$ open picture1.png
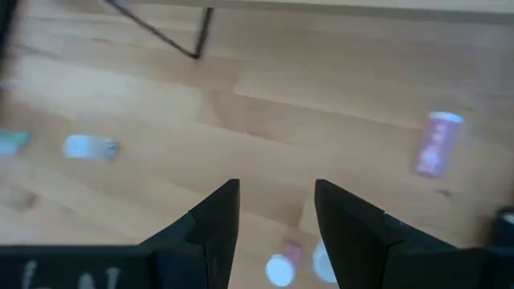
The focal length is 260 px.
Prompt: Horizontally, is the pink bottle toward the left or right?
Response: right

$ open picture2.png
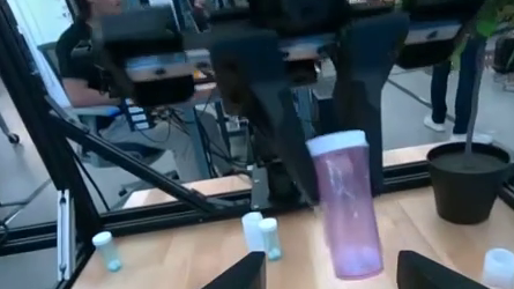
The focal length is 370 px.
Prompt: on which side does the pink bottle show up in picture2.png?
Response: right

